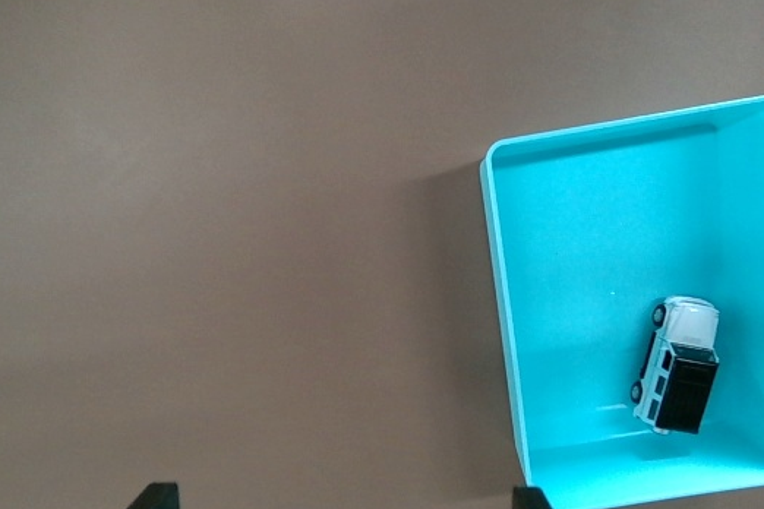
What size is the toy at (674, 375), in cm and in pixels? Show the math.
Actual size ≈ 12.9 cm
Opposite edges: (659, 431), (696, 299)
Apparent size = √((696 - 659)² + (431 - 299)²) = 137 px
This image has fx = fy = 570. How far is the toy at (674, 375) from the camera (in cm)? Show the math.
Distance = focal length × actual size / apparent size = 570 × 12.9 / 137 = 53.7 cm
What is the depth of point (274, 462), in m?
0.58
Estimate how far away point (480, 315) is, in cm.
55.4
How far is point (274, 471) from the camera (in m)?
0.59
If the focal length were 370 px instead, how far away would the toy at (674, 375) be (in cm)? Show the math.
Distance = focal length × actual size / apparent size = 370 × 12.9 / 137 = 34.8 cm
